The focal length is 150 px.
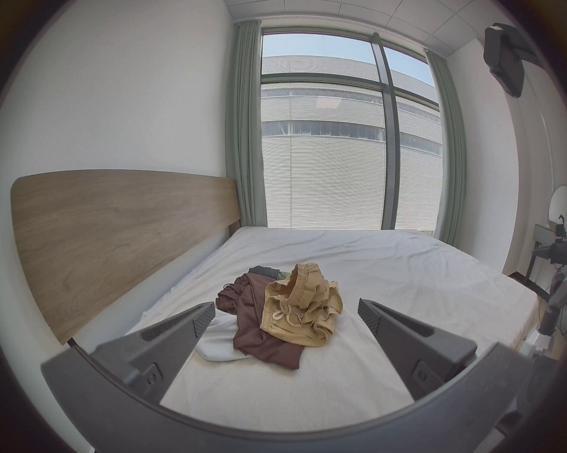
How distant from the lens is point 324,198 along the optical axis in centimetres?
155.9

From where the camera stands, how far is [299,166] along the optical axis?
1.496m

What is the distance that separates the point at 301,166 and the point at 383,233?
1.042m

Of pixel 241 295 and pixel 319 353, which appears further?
pixel 241 295

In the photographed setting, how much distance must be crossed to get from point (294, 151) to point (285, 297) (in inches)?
55.92

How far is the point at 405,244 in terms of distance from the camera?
101.2 centimetres

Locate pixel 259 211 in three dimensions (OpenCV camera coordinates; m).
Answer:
(-0.231, -0.155, 1.481)

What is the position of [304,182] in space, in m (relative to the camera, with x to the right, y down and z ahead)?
(0.221, -0.453, 1.530)

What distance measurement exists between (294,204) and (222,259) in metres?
0.997

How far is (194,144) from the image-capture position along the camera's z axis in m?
0.820

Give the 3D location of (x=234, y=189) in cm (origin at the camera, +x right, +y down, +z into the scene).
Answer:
(-46.4, -35.4, 138.1)

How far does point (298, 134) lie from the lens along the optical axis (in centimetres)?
142.1

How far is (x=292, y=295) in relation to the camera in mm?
385

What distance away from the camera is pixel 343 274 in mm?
682

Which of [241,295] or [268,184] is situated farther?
[268,184]

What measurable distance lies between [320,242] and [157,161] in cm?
109.3

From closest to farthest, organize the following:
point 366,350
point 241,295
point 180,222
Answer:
point 366,350
point 241,295
point 180,222

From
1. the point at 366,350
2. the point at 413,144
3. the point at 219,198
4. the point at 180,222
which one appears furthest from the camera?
the point at 413,144

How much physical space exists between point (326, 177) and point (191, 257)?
4.555 feet

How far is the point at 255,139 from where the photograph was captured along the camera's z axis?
127.5 centimetres

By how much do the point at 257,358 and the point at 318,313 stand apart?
0.716ft

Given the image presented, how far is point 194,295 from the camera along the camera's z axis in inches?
19.78

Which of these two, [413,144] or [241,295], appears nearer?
[241,295]
